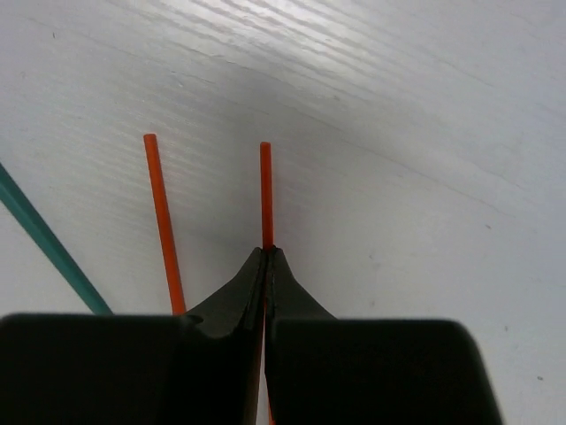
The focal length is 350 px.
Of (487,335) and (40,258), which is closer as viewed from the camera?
(40,258)

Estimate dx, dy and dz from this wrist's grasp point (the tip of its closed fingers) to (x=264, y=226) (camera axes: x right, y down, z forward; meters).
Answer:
(-0.002, -0.013, 0.013)

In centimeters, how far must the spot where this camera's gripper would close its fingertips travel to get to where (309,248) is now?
2.7

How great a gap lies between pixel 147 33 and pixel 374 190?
0.370 ft

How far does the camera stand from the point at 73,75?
13.2 cm

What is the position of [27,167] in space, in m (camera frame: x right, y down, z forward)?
(-0.108, -0.021, 0.144)

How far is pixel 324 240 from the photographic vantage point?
167 millimetres

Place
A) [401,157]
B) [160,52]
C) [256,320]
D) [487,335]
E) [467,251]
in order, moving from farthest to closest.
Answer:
[487,335] > [467,251] > [401,157] > [160,52] > [256,320]

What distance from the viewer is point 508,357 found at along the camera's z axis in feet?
0.677

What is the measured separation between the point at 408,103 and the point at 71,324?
145 millimetres

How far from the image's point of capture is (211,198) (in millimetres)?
155

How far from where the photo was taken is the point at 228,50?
132 millimetres

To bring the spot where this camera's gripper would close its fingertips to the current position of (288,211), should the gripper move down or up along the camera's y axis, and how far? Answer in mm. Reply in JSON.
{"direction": "up", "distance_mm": 20}

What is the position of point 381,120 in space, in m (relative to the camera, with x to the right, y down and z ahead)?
(0.042, -0.041, 0.147)

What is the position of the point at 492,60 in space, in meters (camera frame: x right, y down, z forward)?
(0.085, -0.064, 0.140)

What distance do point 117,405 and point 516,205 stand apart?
18.9 cm

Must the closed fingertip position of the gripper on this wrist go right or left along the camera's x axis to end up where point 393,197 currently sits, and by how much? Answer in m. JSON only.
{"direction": "right", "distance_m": 0.057}

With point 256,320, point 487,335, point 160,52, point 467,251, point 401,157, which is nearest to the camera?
point 256,320

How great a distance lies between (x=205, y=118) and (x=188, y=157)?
0.018m

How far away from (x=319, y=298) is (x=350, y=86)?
0.342ft

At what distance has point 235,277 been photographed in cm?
10.8

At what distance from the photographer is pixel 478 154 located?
0.155 m

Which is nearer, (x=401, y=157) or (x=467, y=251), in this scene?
(x=401, y=157)

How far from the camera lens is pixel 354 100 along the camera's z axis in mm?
143

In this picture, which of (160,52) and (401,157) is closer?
(160,52)

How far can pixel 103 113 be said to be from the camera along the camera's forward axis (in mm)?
138

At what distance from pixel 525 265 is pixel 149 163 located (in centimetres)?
19.4
